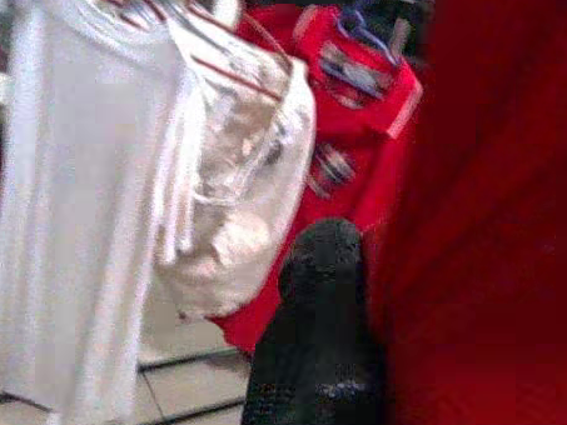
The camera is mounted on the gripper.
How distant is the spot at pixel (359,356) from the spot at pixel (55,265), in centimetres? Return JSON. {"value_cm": 77.1}
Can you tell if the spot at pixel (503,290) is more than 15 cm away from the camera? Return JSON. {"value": false}
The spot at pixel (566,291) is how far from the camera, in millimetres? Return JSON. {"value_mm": 75}
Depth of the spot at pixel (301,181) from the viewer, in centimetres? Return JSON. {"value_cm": 72.0}
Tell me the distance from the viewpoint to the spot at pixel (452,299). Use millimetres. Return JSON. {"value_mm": 78}
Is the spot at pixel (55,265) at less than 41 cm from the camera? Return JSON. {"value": false}
